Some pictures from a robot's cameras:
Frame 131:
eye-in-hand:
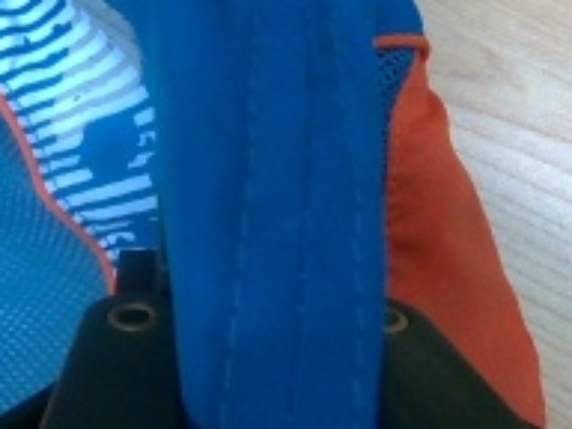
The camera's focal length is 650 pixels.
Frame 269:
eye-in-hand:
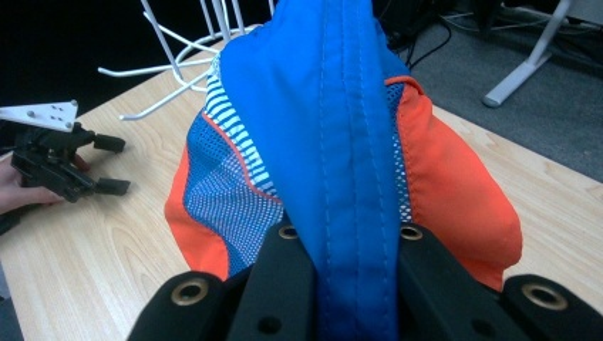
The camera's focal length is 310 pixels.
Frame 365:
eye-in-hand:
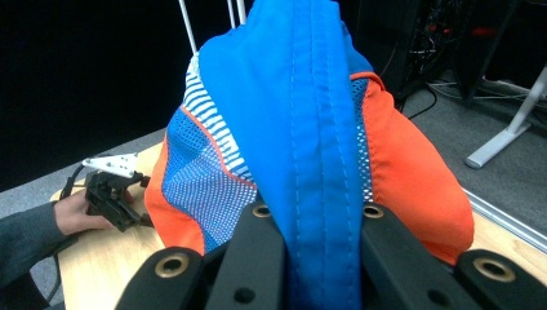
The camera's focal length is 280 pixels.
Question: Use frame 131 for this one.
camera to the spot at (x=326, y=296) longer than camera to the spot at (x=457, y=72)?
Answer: No

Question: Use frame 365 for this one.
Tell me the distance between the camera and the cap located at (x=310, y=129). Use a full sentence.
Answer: The cap located at (x=310, y=129) lies at roughly 7.9 centimeters from the camera.

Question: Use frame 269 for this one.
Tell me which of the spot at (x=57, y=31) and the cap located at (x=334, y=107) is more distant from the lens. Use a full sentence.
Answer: Comparing the spot at (x=57, y=31) with the cap located at (x=334, y=107), the object at greater depth is the spot at (x=57, y=31).

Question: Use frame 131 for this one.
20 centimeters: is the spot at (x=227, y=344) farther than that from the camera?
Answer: No

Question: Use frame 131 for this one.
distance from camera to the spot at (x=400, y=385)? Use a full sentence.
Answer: Looking through the camera, the spot at (x=400, y=385) is about 7.1 centimeters away.

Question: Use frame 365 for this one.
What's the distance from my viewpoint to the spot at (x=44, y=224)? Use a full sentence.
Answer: Looking through the camera, the spot at (x=44, y=224) is about 44.4 centimeters away.

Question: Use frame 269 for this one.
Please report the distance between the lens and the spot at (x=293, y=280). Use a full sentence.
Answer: From the lens, the spot at (x=293, y=280) is about 6.2 centimeters away.

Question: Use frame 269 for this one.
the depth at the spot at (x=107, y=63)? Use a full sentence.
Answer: Relative to the camera, the spot at (x=107, y=63) sits at a depth of 123.7 centimeters.

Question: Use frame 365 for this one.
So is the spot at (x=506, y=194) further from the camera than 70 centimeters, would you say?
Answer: Yes

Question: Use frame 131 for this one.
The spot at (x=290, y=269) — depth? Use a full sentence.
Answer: From where the picture was taken, the spot at (x=290, y=269) is about 7.4 centimeters away.

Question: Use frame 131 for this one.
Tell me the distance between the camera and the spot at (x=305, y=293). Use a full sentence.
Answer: Looking through the camera, the spot at (x=305, y=293) is about 7.3 centimeters away.

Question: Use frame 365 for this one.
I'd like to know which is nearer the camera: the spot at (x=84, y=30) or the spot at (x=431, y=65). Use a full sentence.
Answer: Of the spot at (x=84, y=30) and the spot at (x=431, y=65), the shallower in depth is the spot at (x=84, y=30).

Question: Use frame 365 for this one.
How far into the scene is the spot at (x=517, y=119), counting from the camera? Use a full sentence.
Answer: The picture puts the spot at (x=517, y=119) at a depth of 136.9 centimeters.

